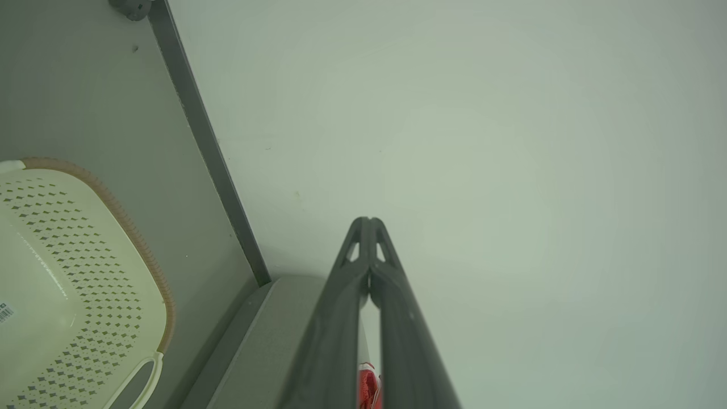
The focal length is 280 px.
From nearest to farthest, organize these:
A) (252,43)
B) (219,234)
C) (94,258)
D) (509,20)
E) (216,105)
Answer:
1. (94,258)
2. (509,20)
3. (252,43)
4. (216,105)
5. (219,234)

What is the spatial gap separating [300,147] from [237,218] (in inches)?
10.85

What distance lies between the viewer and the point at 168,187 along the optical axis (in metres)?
0.56

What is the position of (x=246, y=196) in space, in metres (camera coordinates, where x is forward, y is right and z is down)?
(0.680, -0.290, -0.050)

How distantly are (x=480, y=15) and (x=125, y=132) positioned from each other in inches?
25.84

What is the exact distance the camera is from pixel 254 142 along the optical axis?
23.99 inches

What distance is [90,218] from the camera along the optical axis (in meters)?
0.30

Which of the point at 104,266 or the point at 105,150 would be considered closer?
the point at 104,266

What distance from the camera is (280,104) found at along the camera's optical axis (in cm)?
55.8

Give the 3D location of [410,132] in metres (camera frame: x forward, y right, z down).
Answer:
(0.556, 0.095, -0.171)

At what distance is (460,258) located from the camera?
2.073ft

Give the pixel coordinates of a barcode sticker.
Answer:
(5, 312)

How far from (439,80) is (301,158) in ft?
1.07

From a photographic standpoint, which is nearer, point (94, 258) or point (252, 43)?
point (94, 258)

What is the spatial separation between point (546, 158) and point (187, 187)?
71.5cm

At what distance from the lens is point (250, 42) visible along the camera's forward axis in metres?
0.51

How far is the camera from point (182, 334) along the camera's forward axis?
1.988ft

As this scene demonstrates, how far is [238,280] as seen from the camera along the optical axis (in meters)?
0.77
